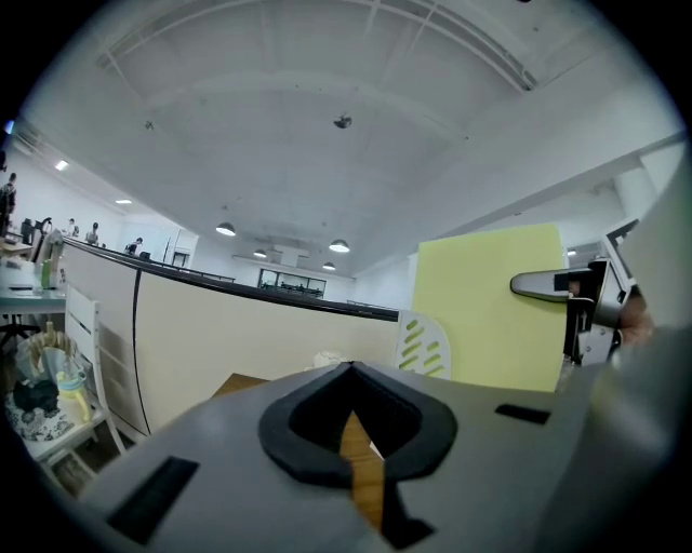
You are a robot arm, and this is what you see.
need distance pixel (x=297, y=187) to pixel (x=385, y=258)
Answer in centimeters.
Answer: Approximately 260.7 cm.
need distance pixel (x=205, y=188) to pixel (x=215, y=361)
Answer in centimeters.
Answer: Approximately 504.8 cm.
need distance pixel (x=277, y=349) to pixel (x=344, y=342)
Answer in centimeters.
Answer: Approximately 21.4 cm.
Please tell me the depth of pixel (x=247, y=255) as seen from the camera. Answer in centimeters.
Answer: It's about 554.0 cm away.
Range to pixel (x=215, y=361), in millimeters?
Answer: Maybe 410 mm.
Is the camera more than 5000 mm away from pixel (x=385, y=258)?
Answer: no
